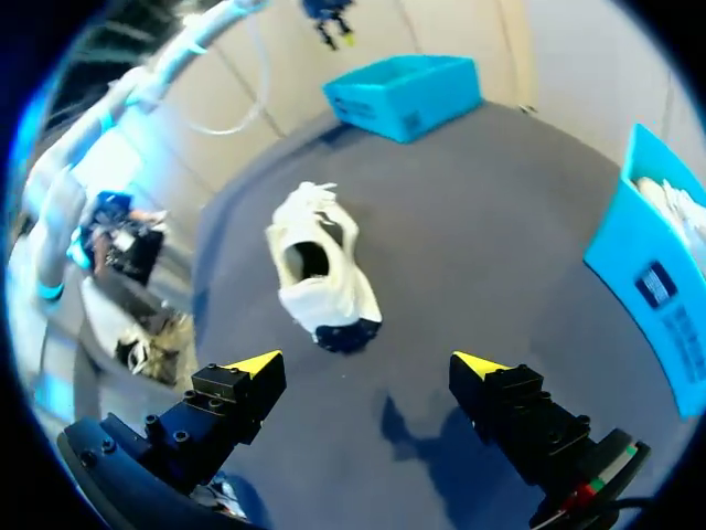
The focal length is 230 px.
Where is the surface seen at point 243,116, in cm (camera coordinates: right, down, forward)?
(-96.0, -118.8, 129.3)

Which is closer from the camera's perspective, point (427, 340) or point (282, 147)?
point (427, 340)

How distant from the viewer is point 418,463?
18.1cm

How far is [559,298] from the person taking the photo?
0.685 feet

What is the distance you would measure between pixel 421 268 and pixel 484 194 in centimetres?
16.4

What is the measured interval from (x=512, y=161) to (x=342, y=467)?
0.54m

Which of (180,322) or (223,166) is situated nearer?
(223,166)

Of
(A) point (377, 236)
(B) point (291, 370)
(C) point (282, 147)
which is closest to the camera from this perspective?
(B) point (291, 370)

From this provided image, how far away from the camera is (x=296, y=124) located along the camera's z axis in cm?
154.1

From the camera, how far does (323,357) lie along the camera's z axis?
0.932 ft

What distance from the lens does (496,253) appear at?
26.9 cm

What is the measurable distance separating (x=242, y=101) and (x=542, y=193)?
1.92 m

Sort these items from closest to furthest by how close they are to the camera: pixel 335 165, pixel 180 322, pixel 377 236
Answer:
pixel 377 236 < pixel 335 165 < pixel 180 322

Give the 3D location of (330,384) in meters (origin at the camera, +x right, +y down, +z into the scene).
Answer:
(-0.047, 0.141, 0.262)

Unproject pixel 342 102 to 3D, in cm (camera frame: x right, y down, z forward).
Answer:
(-7.2, -47.0, 51.7)

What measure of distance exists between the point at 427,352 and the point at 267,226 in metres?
0.42

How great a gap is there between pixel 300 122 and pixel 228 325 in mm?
1781

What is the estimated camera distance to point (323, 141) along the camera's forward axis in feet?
1.97

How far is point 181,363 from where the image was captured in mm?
1476

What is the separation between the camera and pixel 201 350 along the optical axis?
374 millimetres

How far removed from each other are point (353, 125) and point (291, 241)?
532 millimetres

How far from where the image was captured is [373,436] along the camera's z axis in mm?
213

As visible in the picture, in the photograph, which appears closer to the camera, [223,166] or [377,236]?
[377,236]
